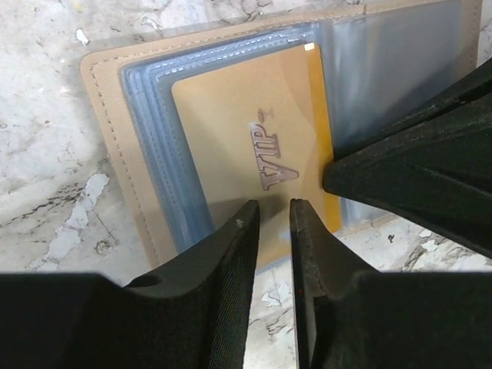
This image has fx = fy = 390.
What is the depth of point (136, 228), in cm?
14.5
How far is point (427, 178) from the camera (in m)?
0.142
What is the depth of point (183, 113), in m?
0.135
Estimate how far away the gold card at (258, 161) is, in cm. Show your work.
Physical size ≈ 5.5 cm
Edges: (199, 179), (330, 140)
Size in the image = √((330 - 199)² + (179 - 140)²) = 137 px
Distance = focal length × physical size / size in the image = 390 × 5.5 / 137 = 15.7 cm
